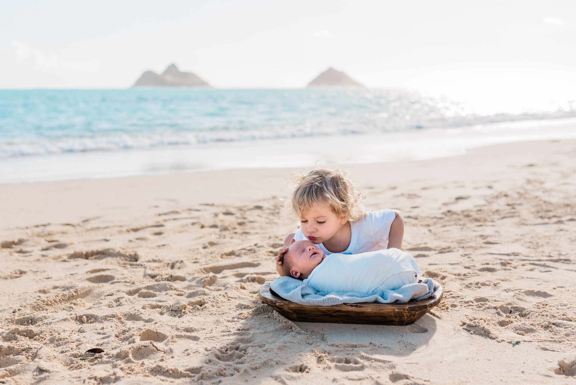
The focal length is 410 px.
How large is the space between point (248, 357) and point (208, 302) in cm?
81

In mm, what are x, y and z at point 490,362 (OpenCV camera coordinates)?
(987, 826, 1997)

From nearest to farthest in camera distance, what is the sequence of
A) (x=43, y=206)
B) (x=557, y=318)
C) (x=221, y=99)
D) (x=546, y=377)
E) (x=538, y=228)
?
(x=546, y=377) < (x=557, y=318) < (x=538, y=228) < (x=43, y=206) < (x=221, y=99)

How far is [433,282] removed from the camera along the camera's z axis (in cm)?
248

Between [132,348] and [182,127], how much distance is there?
13.7 metres

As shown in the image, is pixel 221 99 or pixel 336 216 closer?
pixel 336 216

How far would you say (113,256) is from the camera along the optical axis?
12.4 feet

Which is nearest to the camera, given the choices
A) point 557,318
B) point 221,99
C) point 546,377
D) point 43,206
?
point 546,377

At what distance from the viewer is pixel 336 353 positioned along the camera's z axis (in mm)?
2121

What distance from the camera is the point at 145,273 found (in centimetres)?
337

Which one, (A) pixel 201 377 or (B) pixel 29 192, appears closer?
(A) pixel 201 377

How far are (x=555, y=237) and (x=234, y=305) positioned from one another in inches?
118

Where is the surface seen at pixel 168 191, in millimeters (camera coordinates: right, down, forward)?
(-1786, -14, 6121)

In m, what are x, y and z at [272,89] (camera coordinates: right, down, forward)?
(-2.56, -16.89, 67.31)

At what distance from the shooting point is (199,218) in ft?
16.1

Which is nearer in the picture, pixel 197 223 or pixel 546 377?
pixel 546 377

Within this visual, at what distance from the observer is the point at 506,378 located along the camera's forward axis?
1858 mm

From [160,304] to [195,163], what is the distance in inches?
240

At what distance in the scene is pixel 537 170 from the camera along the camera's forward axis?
264 inches

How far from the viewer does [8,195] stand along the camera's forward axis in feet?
19.2

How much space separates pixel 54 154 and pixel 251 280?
9374mm

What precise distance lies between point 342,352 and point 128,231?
3117 mm

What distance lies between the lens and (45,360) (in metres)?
2.18
